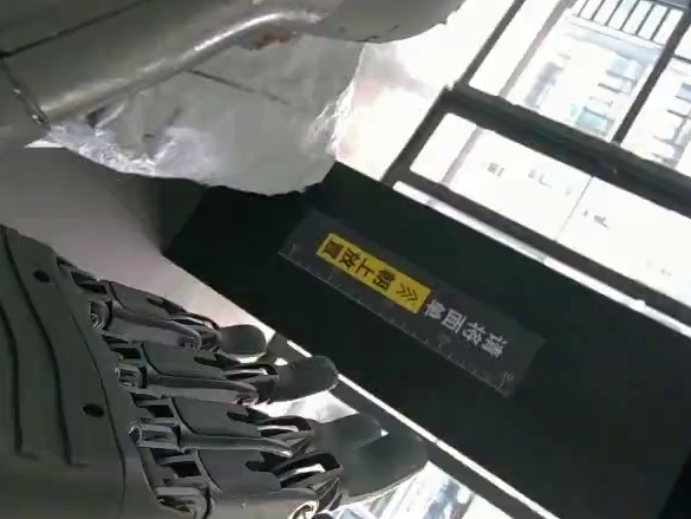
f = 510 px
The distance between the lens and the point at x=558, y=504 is 32.6cm.
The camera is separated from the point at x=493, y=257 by 38.3cm.
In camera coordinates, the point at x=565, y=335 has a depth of 35.7cm.
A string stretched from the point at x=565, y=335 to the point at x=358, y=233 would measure 16.4cm.
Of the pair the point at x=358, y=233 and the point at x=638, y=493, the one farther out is the point at x=358, y=233.
